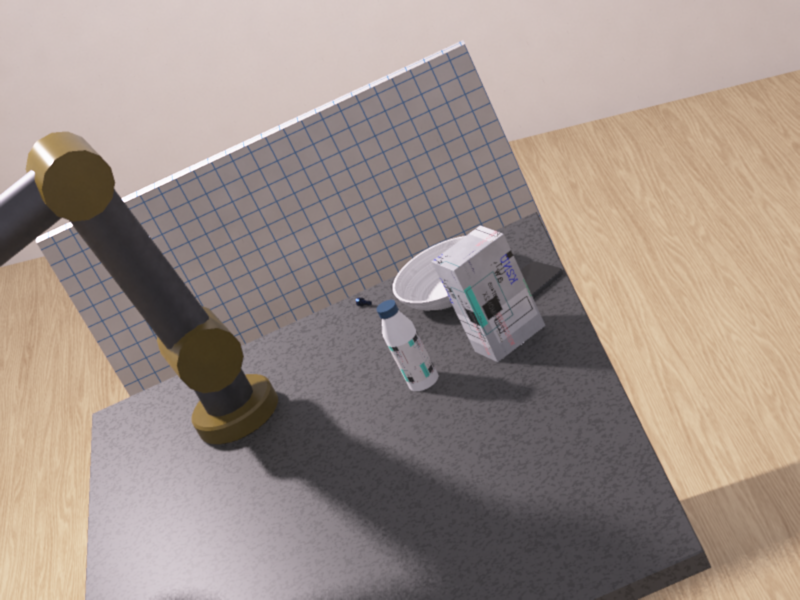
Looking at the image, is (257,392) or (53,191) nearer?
(53,191)

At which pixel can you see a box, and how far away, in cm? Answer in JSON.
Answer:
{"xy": [488, 293], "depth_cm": 256.7}

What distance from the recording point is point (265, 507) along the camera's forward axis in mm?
2542

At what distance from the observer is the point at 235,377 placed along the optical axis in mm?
2698

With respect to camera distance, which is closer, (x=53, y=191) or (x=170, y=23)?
(x=53, y=191)

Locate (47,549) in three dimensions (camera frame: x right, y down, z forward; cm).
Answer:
(-89.3, 63.2, 452.0)

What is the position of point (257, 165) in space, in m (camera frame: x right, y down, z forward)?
(-0.253, -0.239, 3.171)

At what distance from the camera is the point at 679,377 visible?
13.124ft

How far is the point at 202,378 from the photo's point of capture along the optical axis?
2.68 meters

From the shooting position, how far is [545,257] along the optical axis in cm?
280.3

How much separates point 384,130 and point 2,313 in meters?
3.02

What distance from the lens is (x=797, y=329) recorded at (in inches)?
156.11

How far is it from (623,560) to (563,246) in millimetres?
2629

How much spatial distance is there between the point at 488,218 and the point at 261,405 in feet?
2.42

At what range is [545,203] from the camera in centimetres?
494.9

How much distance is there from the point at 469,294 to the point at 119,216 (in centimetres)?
51.6

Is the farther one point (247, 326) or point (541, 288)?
point (247, 326)

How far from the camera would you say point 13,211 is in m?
2.53
